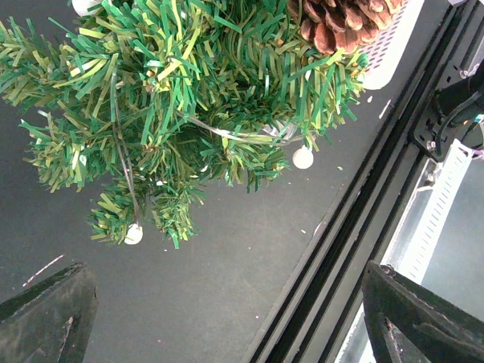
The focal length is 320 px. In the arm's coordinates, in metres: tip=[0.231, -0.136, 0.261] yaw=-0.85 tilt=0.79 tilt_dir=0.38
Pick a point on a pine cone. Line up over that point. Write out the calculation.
Pine cone: at (345, 10)
Where the gripper would land: (156, 268)
Gap right in the picture ~ 0.030 m
Gap up in the picture ~ 0.086 m
Picture right, in the arm's axes = (cos(yaw), sin(yaw)) = (cos(-0.85), sin(-0.85)) = (0.660, -0.751)
Picture up, in the arm's axes = (-sin(yaw), cos(yaw)) = (0.751, 0.660)
Move = gap right * picture right + gap up * picture up = 0.030 * (0.660, -0.751) + 0.086 * (0.751, 0.660) = (0.084, 0.034) m
Target = tip + move = (0.231, -0.136) + (0.084, 0.034) = (0.315, -0.102) m
Length of the move = sqrt(0.084**2 + 0.034**2) = 0.091 m
Lined up before the move (within 0.02 m)? 0.091 >= 0.02, so no
